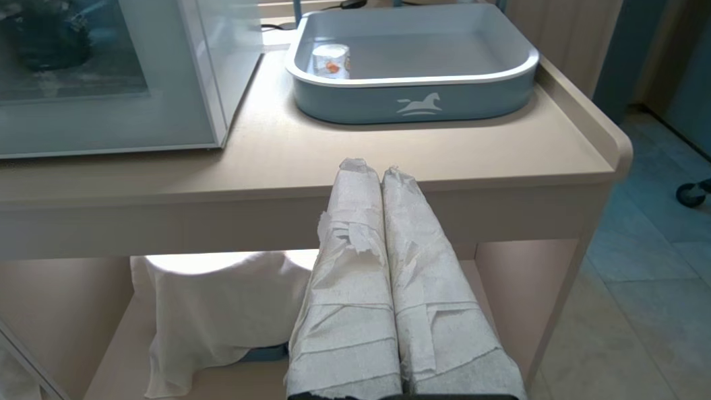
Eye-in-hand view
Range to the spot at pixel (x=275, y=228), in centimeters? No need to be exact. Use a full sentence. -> The estimated depth of the spot at pixel (x=275, y=228) from the camera is 52 centimeters.
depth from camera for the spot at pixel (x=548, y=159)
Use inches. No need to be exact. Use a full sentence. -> Looking through the camera, the spot at pixel (x=548, y=159) is about 19 inches away.
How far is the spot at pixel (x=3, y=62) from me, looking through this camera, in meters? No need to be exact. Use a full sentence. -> Seen from the camera, the spot at pixel (x=3, y=62) lies at a depth of 0.45 meters.
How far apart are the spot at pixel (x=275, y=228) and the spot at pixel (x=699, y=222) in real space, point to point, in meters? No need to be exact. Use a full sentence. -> Taking depth into account, the spot at pixel (x=275, y=228) and the spot at pixel (x=699, y=222) are 1.84 meters apart.
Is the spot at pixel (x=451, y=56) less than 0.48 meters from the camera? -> No
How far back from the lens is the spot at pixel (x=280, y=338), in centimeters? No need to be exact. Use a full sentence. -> Seen from the camera, the spot at pixel (x=280, y=338) lies at a depth of 79 centimeters.
